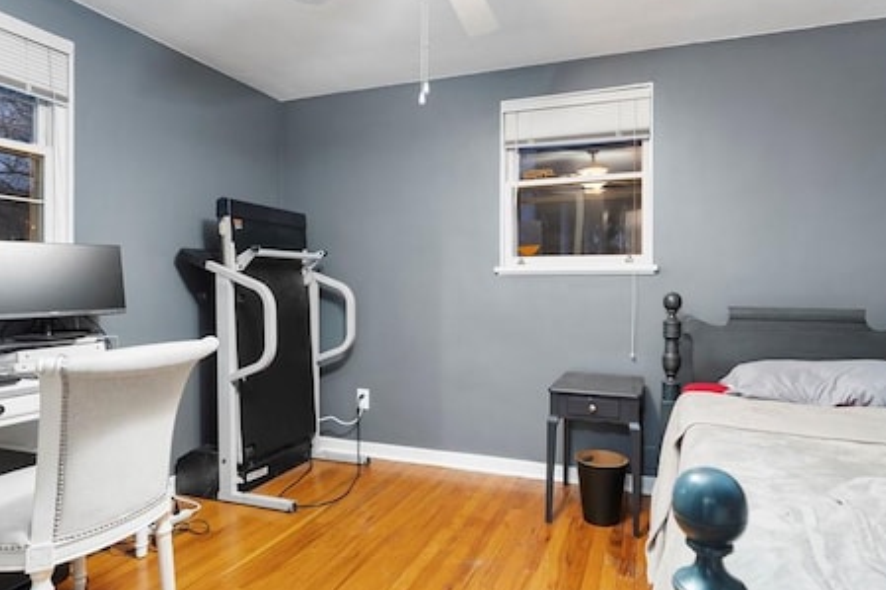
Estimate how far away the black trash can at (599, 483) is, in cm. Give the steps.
Endpoints: (601, 449), (601, 527)
True span ≈ 37.8 cm
Span in pixels = 527 - 449 = 78 px
Focal length ≈ 530 px
Depth = focal length · true span / span in pixels = 530 · 37.8 / 78 = 256.8 cm
